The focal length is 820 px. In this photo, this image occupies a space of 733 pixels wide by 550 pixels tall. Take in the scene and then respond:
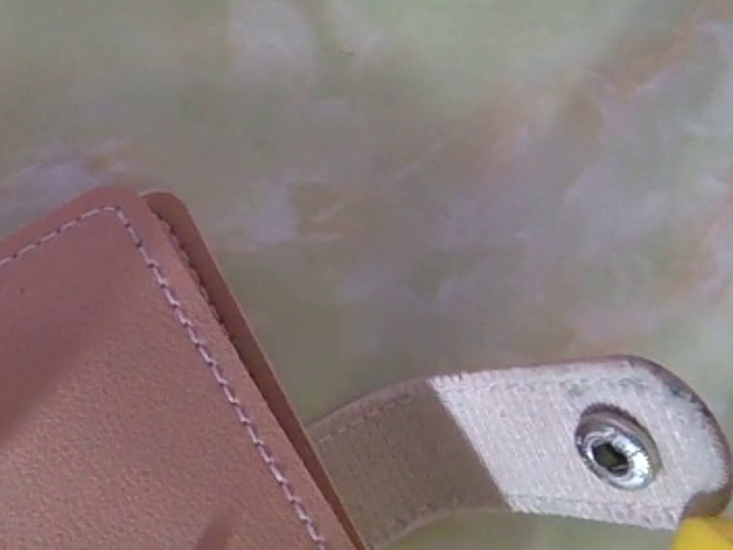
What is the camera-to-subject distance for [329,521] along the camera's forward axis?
101mm

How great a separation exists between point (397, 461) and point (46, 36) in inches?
2.97

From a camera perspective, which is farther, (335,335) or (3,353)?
(335,335)

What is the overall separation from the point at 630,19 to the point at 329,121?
5.8 cm

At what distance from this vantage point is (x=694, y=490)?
98mm

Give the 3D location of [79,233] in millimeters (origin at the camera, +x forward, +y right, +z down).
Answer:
(92, -34, -5)

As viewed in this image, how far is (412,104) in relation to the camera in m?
0.129

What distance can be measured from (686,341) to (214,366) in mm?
90

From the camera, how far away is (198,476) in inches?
3.77

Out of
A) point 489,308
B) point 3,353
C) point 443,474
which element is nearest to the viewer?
point 3,353

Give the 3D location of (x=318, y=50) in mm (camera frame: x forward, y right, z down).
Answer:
(123, -7, -34)

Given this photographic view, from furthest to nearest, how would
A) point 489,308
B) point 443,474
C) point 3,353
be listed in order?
point 489,308
point 443,474
point 3,353

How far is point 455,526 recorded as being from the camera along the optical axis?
0.131 meters

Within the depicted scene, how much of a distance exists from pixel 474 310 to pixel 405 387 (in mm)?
25

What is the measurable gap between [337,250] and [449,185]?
2.2cm

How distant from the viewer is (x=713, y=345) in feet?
0.497

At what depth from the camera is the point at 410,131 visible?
129mm

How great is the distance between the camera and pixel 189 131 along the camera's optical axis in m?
0.115

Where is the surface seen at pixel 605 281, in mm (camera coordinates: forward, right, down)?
(143, 39, 1)

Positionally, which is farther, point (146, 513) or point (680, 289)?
point (680, 289)

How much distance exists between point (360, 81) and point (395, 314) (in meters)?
0.036

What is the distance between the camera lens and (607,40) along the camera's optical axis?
0.470 feet

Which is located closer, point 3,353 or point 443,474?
point 3,353
